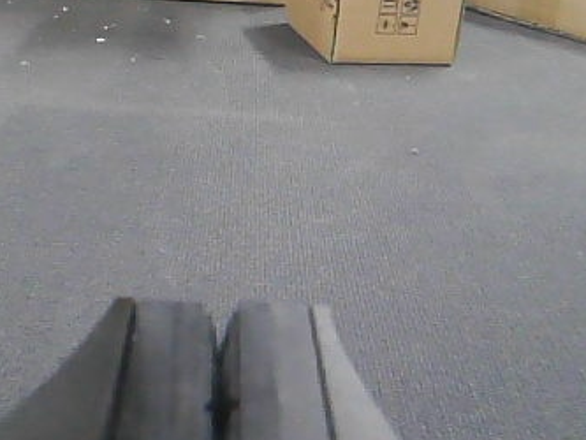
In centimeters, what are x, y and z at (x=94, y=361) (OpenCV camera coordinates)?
(-2.3, 1.7, 10.1)

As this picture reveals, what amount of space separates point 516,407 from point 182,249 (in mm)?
167

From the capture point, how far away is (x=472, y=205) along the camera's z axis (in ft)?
1.658

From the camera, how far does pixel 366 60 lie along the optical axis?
2.420ft

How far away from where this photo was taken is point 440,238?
46.1 cm

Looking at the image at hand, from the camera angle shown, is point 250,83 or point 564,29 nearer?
point 250,83

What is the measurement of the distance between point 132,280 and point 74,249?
0.039 meters

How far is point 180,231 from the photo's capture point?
43.8cm

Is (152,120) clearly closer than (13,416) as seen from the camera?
No

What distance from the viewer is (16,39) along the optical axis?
714mm

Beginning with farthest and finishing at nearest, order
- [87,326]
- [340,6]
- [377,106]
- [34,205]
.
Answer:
[340,6], [377,106], [34,205], [87,326]

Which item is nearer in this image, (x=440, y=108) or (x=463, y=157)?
(x=463, y=157)

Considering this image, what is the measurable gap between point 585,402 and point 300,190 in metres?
0.200

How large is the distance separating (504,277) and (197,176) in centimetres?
17.6

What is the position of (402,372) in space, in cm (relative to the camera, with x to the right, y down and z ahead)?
(4.2, 5.9, 35.2)

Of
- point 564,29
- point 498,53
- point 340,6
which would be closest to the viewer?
point 340,6

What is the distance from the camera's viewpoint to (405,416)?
327mm

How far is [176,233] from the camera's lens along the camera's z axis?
0.435 m

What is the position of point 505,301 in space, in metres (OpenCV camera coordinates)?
(0.095, 0.037, 0.410)

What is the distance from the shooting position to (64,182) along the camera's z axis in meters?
0.474

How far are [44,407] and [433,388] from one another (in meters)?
0.270

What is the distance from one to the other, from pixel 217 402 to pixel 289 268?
1.050 ft

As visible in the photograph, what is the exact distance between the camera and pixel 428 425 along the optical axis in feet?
1.066
